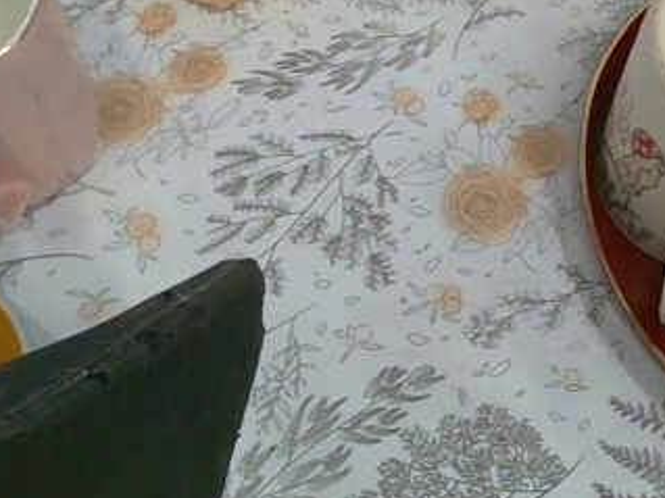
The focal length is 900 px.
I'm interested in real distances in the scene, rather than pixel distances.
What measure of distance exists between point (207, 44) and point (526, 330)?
0.219m

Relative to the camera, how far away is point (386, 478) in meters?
0.379

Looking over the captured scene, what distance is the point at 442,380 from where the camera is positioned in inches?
15.48

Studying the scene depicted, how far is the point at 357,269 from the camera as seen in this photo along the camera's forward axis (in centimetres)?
41.7

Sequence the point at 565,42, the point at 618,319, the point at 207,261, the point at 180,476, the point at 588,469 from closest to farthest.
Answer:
the point at 180,476, the point at 588,469, the point at 618,319, the point at 207,261, the point at 565,42

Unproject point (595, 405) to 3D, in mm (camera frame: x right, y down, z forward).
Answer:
(114, 69, 382)

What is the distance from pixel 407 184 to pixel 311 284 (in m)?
0.066

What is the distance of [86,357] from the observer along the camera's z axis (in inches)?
4.27

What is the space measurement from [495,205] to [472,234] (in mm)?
19

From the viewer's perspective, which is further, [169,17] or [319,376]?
[169,17]

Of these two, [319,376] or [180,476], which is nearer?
[180,476]

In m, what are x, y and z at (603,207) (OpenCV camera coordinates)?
(0.127, -0.019, 0.410)

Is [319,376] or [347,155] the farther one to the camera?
[347,155]

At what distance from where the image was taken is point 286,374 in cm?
40.1

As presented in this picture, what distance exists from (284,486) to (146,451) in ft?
0.903

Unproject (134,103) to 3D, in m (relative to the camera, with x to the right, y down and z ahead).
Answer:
(-0.093, -0.072, 0.463)

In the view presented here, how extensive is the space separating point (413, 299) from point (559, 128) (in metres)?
0.117

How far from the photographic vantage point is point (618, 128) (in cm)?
37.5

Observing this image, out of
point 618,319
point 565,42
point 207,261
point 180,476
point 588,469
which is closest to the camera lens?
point 180,476

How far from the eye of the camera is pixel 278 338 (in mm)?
407

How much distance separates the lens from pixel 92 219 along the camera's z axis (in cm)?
43.8

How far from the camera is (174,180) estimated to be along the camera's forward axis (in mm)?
443

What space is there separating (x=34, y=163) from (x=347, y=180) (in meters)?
0.132
